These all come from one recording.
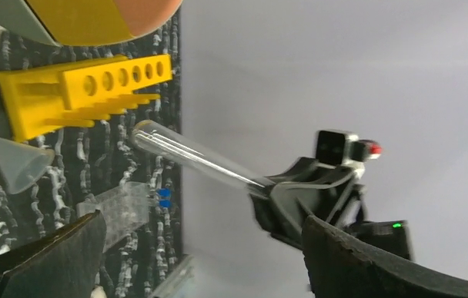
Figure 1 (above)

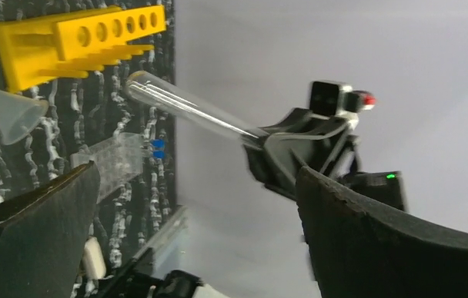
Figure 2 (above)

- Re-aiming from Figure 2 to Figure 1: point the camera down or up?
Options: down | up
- up
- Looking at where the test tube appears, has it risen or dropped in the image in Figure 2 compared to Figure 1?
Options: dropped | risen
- risen
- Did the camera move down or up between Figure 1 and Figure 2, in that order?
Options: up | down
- down
